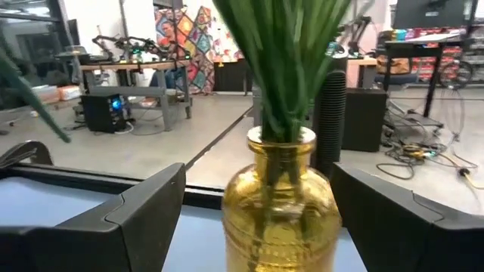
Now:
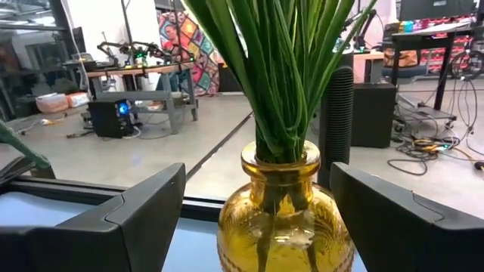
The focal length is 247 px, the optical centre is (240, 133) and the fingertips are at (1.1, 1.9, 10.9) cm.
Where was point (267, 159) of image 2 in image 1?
[269, 139]
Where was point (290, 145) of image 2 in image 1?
[290, 127]
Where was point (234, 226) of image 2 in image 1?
[238, 199]
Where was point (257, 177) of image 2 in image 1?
[260, 154]
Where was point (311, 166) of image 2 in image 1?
[307, 146]
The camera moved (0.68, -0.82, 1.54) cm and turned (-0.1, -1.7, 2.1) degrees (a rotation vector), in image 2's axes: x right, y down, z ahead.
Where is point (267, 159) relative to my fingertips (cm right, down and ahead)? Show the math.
Match in image 1: (269, 139)
Lens distortion: small
Corrected for the turn = (269, 139) rotated by (0.1, 1.7, -2.1) degrees = (277, 137)
Parallax in y = 137 - 159 = -22 px
Pixels from centre = 137 - 133 = 4 px
Depth = (focal length * move down - pixels from centre * move ahead) / parallax = (247 * (-0.82) - 4 * 1.54) / (-22) = (-202.54 - 6.16) / (-22) = -208.7 / (-22) = 9.5 cm
Right of the camera = (x - centre x) * depth / focal length = (267 - 240) * 9.5 / 247 = 1.0 cm
Down from the camera = (y - centre y) * depth / focal length = (159 - 133) * 9.5 / 247 = 1.0 cm
Offset = (right, down, depth) - fingertips = (1.0, 1.0, 9.5) - (1.1, 1.9, 10.9) = (-0.1, -0.9, -1.4) cm
Between the fingers? maybe
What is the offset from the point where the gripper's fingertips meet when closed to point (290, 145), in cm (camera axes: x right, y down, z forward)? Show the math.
Match in image 1: (290, 127)
Lens distortion: small
Corrected for the turn = (290, 127) rotated by (0.1, 1.7, -2.1) degrees = (297, 125)
Parallax in y = 125 - 145 = -20 px
Pixels from centre = 125 - 133 = -8 px
Depth = (focal length * move down - pixels from centre * move ahead) / parallax = (247 * (-0.82) - (-8) * 1.54) / (-20) = (-202.54 - (-12.32)) / (-20) = -190.22 / (-20) = 9.5 cm
Right of the camera = (x - centre x) * depth / focal length = (290 - 240) * 9.5 / 247 = 1.9 cm
Down from the camera = (y - centre y) * depth / focal length = (145 - 133) * 9.5 / 247 = 0.5 cm
Offset = (right, down, depth) - fingertips = (1.9, 0.5, 9.5) - (1.1, 1.9, 10.9) = (0.8, -1.4, -1.4) cm
Between the fingers? maybe
